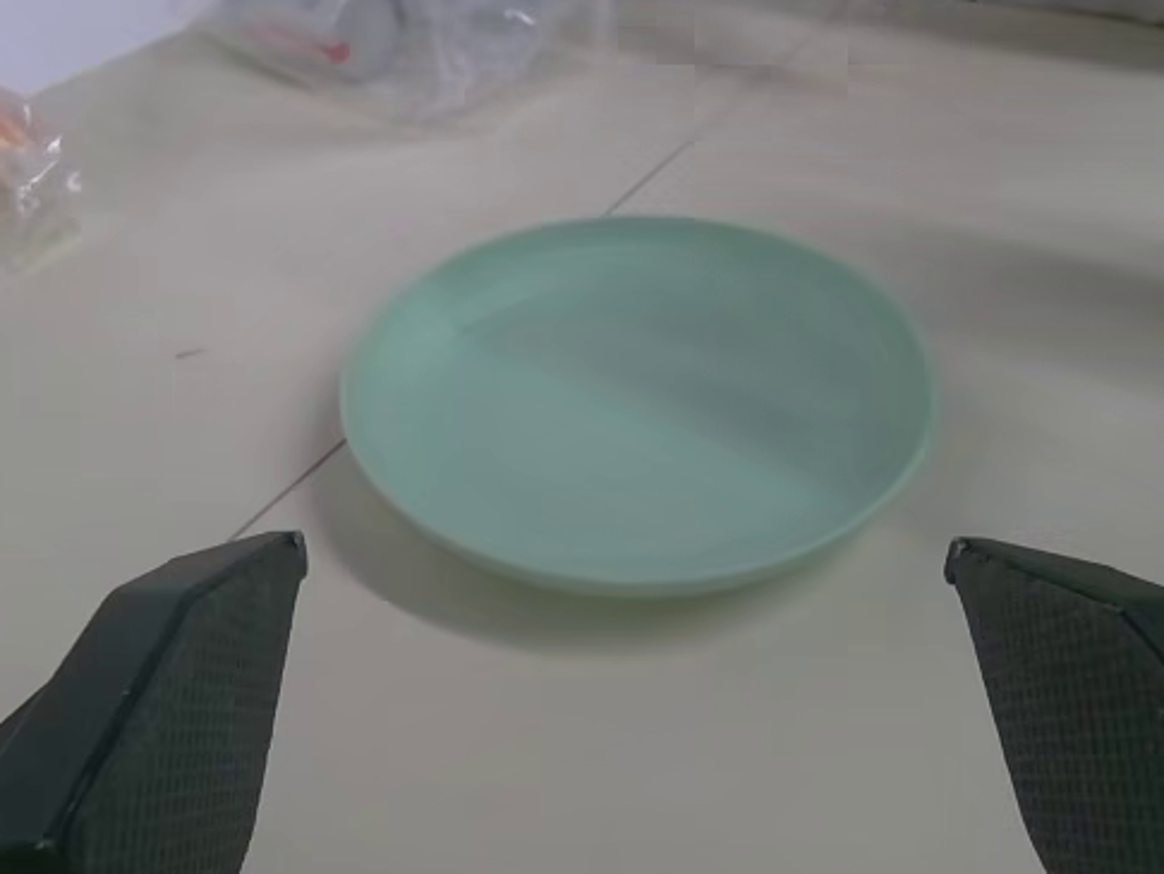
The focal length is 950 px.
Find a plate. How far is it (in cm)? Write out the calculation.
Pixel: (638, 398)
Opposite edges: (340, 378), (927, 431)
Span in pixels = sqrt((927 - 340)^2 + (431 - 378)^2) = 589 px
Real span: about 18.6 cm
Distance from the camera = focal length * real span / span in pixels = 950 * 18.6 / 589 = 30.0 cm
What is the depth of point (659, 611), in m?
0.262
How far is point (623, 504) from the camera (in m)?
0.288
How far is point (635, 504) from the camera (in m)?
0.288
